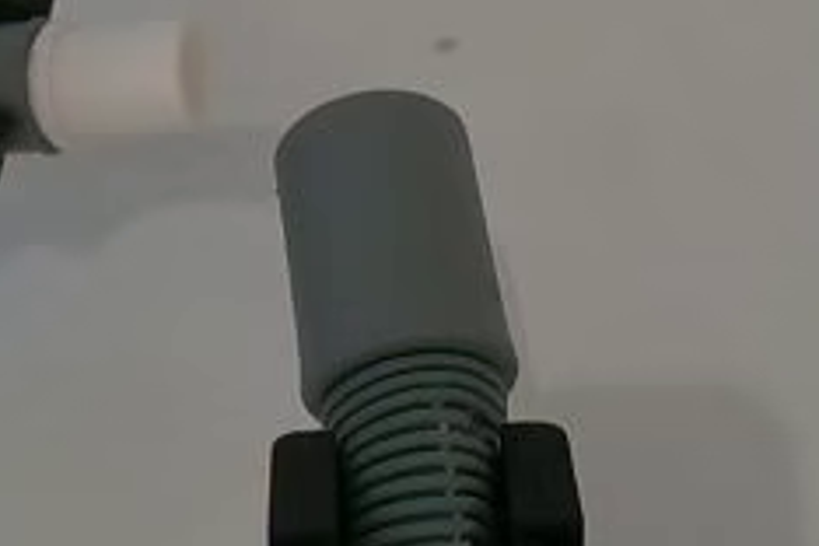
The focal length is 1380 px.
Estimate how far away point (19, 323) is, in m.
0.307
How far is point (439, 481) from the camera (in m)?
0.160
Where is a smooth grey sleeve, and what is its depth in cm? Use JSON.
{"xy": [397, 243], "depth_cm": 17.4}
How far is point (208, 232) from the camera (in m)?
0.322
